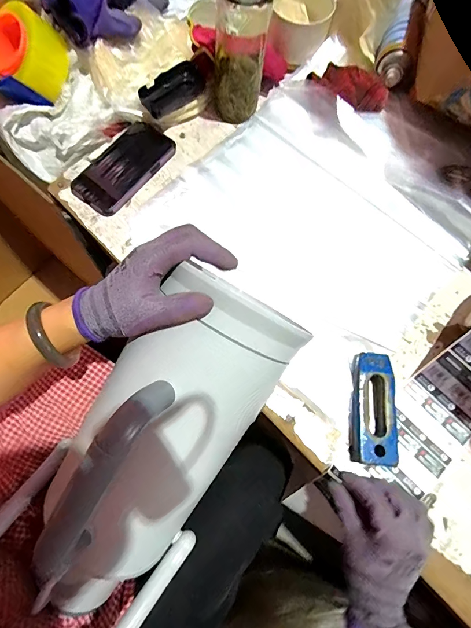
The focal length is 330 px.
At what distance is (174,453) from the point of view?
0.29m

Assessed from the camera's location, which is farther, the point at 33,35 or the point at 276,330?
the point at 33,35

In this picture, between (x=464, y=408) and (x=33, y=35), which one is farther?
(x=33, y=35)

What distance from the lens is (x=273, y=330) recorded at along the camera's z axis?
0.882 feet

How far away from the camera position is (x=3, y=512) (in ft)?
1.08

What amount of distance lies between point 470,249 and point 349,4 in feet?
1.42

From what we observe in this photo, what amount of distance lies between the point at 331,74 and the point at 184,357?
544 mm

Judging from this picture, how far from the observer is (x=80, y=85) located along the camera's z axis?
1.786 feet

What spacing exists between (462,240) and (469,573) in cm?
42.7

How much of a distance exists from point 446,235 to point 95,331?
1.636 feet

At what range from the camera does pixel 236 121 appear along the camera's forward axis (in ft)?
1.88

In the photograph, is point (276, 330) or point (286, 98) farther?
point (286, 98)

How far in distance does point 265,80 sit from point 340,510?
0.66m

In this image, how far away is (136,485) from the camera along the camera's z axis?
11.46 inches

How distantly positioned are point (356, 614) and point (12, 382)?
0.41 meters

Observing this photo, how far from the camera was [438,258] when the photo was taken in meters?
0.50

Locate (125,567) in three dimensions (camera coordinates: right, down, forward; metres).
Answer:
(-0.112, 0.258, 0.311)

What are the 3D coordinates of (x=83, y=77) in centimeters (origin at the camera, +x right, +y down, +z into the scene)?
(-24.5, -37.3, 54.2)

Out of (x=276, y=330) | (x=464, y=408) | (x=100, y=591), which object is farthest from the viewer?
(x=464, y=408)

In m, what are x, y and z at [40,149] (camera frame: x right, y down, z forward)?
(-0.317, -0.263, 0.538)

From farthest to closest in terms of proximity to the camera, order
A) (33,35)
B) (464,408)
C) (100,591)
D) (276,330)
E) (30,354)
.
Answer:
(33,35) > (464,408) > (100,591) > (30,354) > (276,330)

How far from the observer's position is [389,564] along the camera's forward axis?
0.31 metres

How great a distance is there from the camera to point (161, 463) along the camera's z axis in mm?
289
